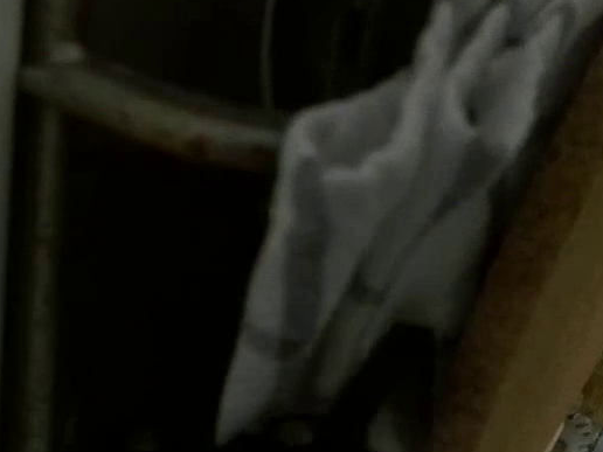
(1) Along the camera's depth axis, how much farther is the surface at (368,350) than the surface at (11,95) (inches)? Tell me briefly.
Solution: 1.0 in behind.
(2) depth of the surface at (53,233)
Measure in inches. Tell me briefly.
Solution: About 4.8 in.
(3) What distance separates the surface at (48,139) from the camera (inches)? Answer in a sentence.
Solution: The camera is 4.5 in from the surface at (48,139).
